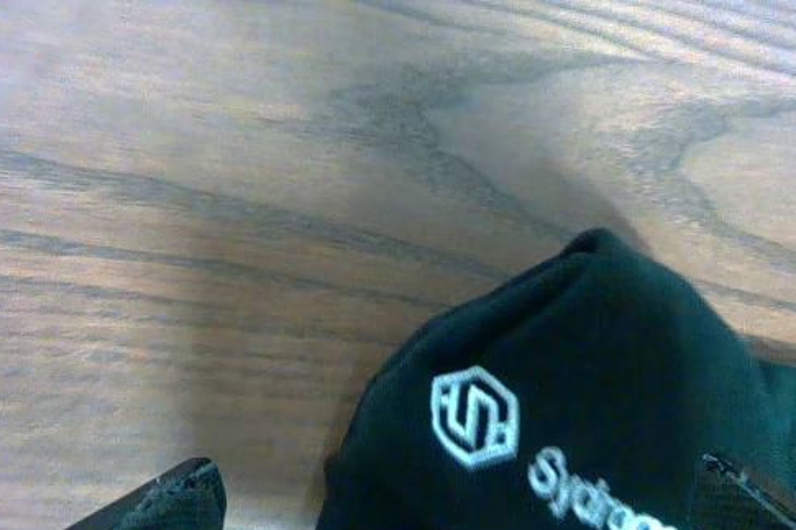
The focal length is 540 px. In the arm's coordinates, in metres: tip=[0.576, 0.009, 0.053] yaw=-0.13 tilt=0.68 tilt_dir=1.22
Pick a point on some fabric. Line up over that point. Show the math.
Fabric: at (547, 409)
Where the gripper would land: (419, 456)
Error right in the image: about 0.027 m
Error up in the image: about 0.014 m
Image right, in the arm's axes = (cos(yaw), sin(yaw)) = (cos(-0.13), sin(-0.13)) = (0.992, -0.130)
Image up, in the arm's axes = (-sin(yaw), cos(yaw)) = (0.130, 0.992)
Move = error right * image right + error up * image up = 0.027 * (0.992, -0.130) + 0.014 * (0.130, 0.992) = (0.029, 0.010) m
Target = tip + move = (0.576, 0.009) + (0.029, 0.010) = (0.605, 0.019) m
Length of the move = sqrt(0.029^2 + 0.010^2) = 0.031 m
Already lined up (within 0.02 m)? 0.031 >= 0.02, so no
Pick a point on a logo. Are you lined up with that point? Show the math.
Logo: at (475, 404)
Where the gripper would land: (419, 456)
Error right in the image: about 0.009 m
Error up in the image: about 0.014 m
Image right, in the arm's axes = (cos(yaw), sin(yaw)) = (cos(-0.13), sin(-0.13)) = (0.992, -0.130)
Image up, in the arm's axes = (-sin(yaw), cos(yaw)) = (0.130, 0.992)
Move = error right * image right + error up * image up = 0.009 * (0.992, -0.130) + 0.014 * (0.130, 0.992) = (0.011, 0.013) m
Target = tip + move = (0.576, 0.009) + (0.011, 0.013) = (0.587, 0.022) m
Length of the move = sqrt(0.011^2 + 0.013^2) = 0.017 m
Lined up (within 0.02 m)? 0.017 < 0.02, so yes
